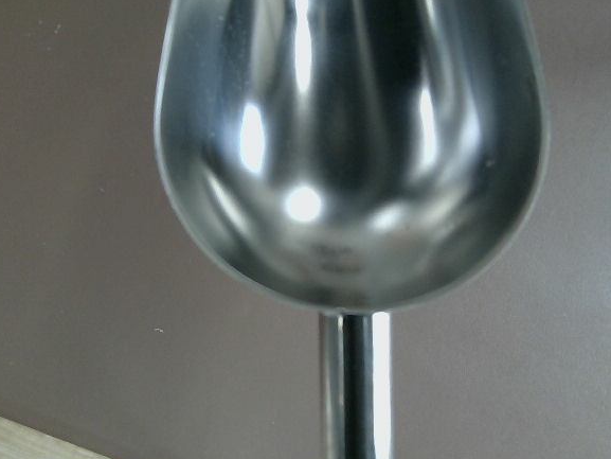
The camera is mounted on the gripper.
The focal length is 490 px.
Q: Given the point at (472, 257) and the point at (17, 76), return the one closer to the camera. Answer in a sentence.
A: The point at (472, 257) sits closer.
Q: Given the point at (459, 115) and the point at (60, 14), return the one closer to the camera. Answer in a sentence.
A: The point at (459, 115) sits closer.
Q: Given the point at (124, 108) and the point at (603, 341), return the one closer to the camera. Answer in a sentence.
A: The point at (124, 108) sits closer.
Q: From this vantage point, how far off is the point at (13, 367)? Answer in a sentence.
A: It's 30.1 centimetres away.
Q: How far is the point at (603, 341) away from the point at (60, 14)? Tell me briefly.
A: roughly 40.1 centimetres
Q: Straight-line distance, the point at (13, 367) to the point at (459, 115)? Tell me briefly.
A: Approximately 29.5 centimetres.
